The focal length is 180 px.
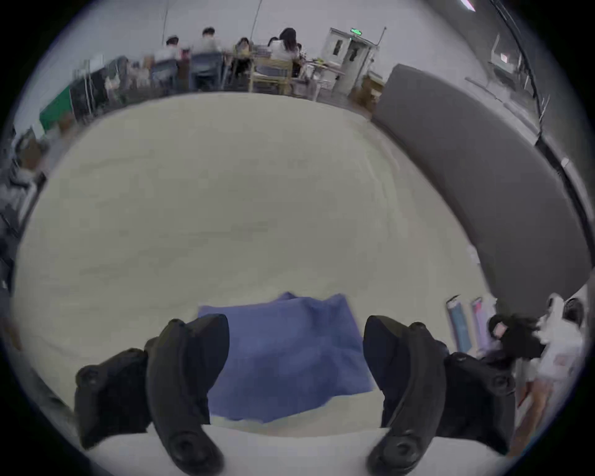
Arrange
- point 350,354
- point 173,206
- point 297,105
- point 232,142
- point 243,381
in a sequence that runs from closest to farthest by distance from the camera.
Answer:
1. point 243,381
2. point 350,354
3. point 173,206
4. point 232,142
5. point 297,105

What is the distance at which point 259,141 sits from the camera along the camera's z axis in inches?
19.74

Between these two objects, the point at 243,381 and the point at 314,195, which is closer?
the point at 243,381

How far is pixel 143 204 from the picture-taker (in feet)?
0.98

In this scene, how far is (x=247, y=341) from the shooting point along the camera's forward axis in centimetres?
21.1

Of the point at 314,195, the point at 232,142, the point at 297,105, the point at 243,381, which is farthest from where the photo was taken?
the point at 297,105

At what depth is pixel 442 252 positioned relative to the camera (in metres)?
0.39

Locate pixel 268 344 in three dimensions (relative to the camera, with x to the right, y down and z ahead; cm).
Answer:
(-4.0, 14.7, 21.4)

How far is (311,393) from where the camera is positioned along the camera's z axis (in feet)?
0.60

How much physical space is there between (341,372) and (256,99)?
124.1 cm

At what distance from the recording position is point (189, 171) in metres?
0.38

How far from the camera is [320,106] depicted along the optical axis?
0.92 m

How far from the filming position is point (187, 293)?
0.24 meters

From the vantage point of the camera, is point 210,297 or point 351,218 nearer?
point 210,297

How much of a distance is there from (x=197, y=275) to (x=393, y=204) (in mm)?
502

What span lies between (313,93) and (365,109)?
6.098 ft

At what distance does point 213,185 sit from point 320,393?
446mm

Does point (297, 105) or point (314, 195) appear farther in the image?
point (297, 105)

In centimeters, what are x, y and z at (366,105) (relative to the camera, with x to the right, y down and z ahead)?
(209.3, -405.1, 407.2)

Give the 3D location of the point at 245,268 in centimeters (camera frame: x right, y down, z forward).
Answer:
(-8.5, 4.8, 27.8)

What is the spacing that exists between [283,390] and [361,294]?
0.658 ft

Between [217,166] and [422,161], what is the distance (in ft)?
3.06

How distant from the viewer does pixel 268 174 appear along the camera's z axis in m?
0.41
